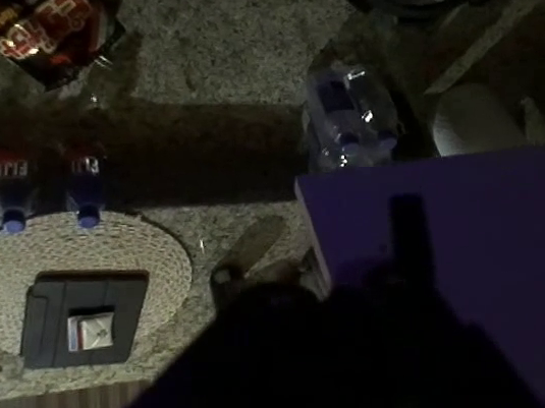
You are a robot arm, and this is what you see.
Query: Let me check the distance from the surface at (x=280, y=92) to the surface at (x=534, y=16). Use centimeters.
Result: About 47.0 centimeters
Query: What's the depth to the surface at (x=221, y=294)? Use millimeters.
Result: About 1354 millimeters
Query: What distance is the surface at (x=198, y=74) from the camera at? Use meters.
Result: About 1.210 meters
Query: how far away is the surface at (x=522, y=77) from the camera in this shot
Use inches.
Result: About 53.7 inches
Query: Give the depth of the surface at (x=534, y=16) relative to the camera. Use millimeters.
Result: About 1265 millimeters
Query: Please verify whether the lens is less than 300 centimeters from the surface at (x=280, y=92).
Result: Yes
